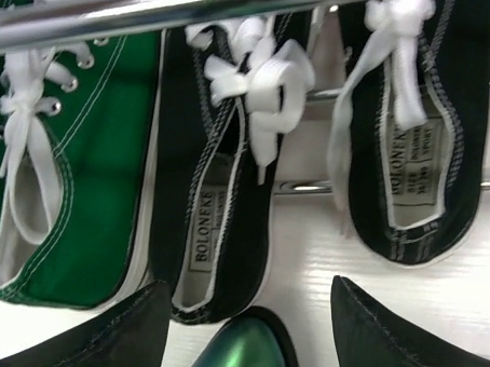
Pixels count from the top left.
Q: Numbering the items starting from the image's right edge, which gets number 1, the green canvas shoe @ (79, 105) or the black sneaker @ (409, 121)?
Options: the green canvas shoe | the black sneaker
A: the black sneaker
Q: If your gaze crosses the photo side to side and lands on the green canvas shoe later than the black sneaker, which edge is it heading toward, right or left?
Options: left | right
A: left
